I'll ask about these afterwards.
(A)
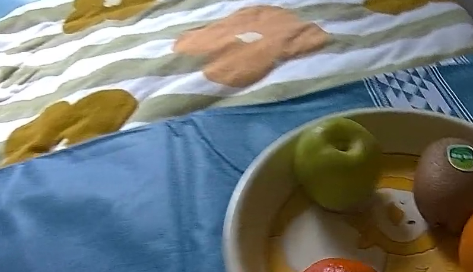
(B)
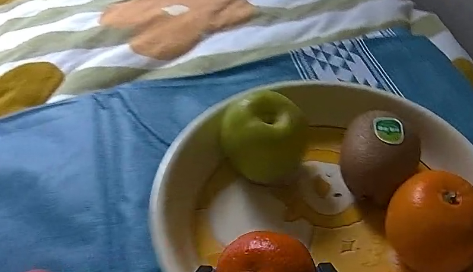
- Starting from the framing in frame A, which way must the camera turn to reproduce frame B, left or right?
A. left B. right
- B
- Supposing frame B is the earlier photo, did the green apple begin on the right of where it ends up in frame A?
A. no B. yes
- A
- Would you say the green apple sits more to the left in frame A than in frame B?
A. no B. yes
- A
